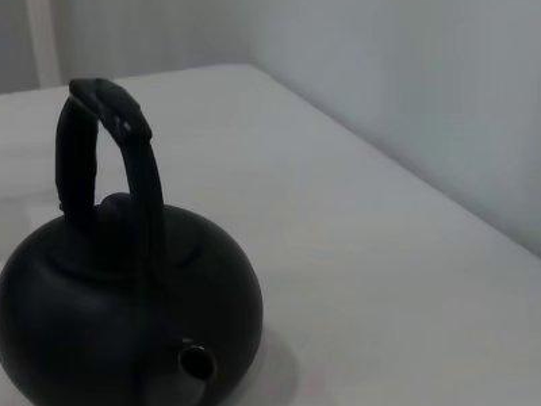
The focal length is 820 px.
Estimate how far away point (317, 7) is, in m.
0.685
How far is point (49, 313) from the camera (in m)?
0.362
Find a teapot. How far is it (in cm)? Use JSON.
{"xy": [129, 302], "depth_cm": 35.4}
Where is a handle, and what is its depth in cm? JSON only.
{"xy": [99, 102], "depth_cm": 34.1}
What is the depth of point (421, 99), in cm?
59.7
